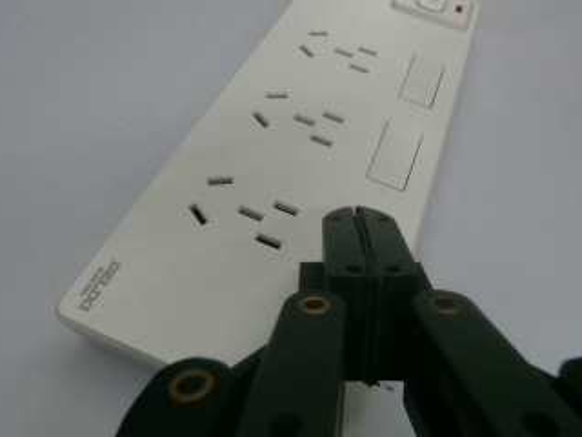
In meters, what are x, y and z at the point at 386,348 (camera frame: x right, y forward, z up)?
(0.020, 0.081, -0.027)

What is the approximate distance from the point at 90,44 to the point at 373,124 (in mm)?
145

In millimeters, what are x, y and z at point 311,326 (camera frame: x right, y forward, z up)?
(4, 67, -18)

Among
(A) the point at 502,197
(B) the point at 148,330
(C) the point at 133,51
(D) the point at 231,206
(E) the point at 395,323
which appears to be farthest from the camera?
(C) the point at 133,51

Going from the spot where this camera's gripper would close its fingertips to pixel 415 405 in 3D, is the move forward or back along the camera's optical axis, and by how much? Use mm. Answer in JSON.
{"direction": "back", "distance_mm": 39}

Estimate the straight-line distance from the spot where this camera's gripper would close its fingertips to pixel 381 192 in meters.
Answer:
0.029

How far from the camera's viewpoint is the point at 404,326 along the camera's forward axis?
0.078 meters

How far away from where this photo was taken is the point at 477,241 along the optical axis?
153mm

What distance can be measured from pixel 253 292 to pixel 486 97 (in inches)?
6.39

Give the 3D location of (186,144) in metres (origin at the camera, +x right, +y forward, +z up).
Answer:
(-0.035, 0.137, 0.025)

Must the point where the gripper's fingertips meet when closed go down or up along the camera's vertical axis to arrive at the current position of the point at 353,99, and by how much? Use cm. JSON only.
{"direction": "up", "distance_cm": 5.4}

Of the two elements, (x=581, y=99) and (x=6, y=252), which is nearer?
(x=6, y=252)

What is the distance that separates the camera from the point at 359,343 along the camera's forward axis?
0.081 meters

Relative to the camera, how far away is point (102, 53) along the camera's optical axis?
0.632 feet

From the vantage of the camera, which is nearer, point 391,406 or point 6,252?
point 391,406

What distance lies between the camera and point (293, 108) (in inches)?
5.86

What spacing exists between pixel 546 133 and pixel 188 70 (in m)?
0.177

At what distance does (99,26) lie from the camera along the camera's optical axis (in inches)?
7.97

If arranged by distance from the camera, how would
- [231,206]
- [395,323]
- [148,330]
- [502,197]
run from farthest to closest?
[502,197] > [231,206] > [148,330] > [395,323]

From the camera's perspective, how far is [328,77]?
159 mm

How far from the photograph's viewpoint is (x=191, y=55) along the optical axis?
19.6 cm

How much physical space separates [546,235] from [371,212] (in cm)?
9.7

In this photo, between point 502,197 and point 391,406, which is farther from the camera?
point 502,197

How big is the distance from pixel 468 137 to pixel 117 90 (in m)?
0.163

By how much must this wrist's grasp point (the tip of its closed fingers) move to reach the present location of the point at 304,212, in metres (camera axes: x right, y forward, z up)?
(-0.012, 0.013, 0.010)

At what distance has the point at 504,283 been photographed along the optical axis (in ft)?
0.473
